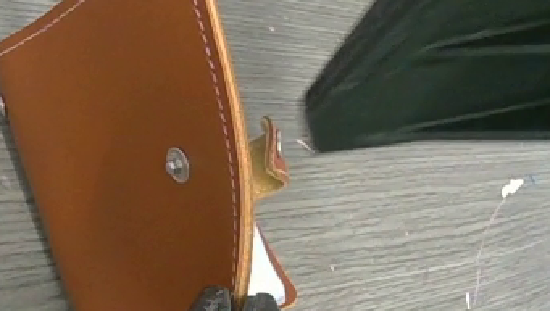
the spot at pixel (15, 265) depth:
7.6 inches.
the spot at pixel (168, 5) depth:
6.3 inches.
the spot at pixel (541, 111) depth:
6.9 inches.
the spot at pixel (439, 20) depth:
6.4 inches.
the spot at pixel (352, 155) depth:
12.3 inches.
